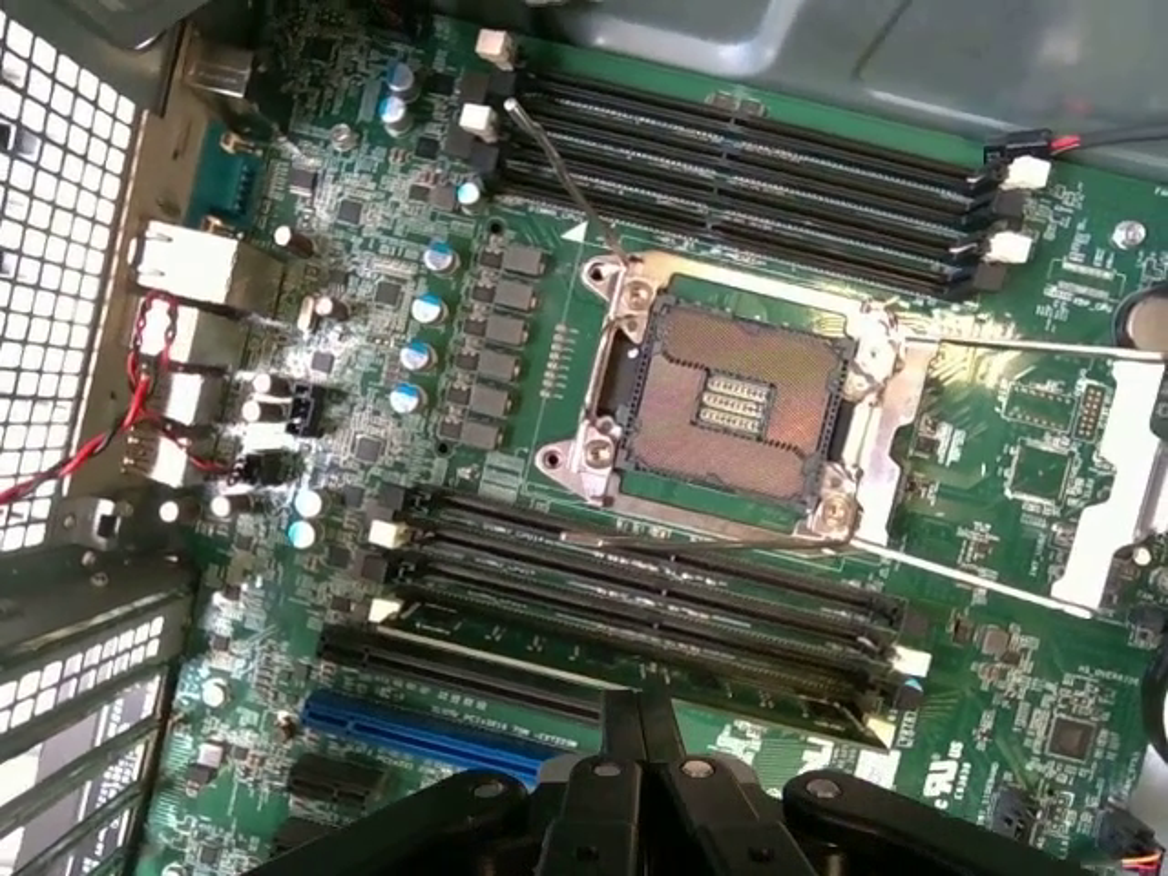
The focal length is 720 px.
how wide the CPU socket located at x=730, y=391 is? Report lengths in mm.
around 58 millimetres

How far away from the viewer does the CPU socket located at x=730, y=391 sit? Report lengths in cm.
around 21.0 centimetres

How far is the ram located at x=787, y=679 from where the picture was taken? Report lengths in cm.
around 21.2 centimetres

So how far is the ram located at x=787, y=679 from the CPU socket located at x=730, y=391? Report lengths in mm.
around 87 millimetres

